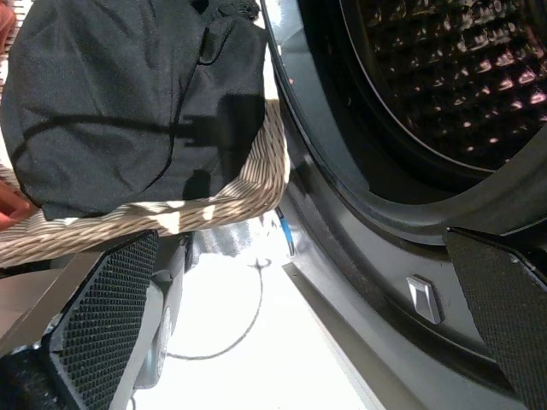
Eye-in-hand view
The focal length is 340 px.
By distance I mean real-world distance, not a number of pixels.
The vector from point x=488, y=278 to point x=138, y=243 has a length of 4 inches.
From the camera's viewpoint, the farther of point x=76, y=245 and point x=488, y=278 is point x=76, y=245.
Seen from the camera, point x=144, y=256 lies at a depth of 4 inches.
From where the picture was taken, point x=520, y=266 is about 3 inches away.
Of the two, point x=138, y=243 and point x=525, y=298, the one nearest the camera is point x=525, y=298.
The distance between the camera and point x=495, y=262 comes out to 3 inches.
